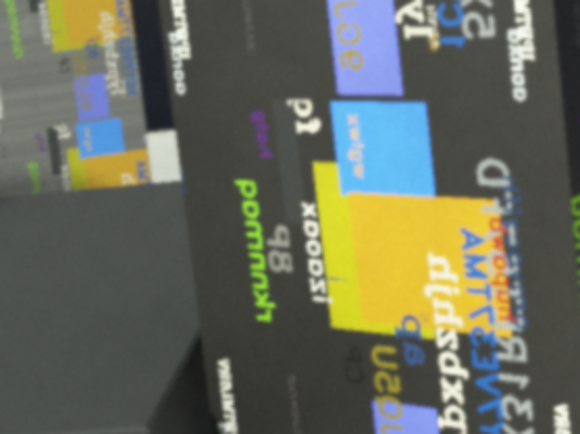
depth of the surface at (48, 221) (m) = 0.613
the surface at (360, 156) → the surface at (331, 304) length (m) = 0.033
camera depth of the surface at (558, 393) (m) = 0.384
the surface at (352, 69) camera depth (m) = 0.398
